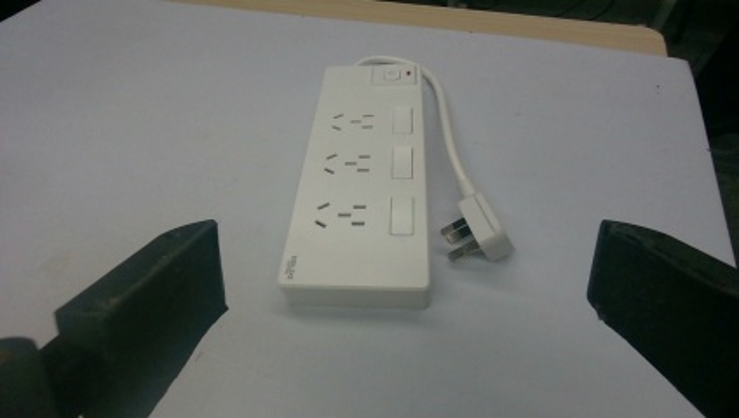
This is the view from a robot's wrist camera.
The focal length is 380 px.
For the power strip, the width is 8 cm.
